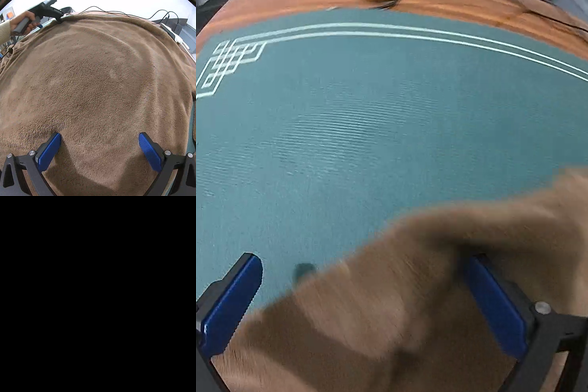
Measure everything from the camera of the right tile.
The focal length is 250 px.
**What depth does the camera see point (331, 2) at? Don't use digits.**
One hundred eighty-seven millimetres

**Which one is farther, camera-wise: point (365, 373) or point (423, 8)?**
Point (423, 8)

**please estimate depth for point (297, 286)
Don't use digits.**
One hundred eleven millimetres

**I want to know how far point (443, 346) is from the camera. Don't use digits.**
Ninety-nine millimetres

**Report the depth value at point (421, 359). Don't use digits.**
Ninety-eight millimetres

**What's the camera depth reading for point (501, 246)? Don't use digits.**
One hundred one millimetres

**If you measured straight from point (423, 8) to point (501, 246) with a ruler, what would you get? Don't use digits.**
Two hundred twenty-one millimetres

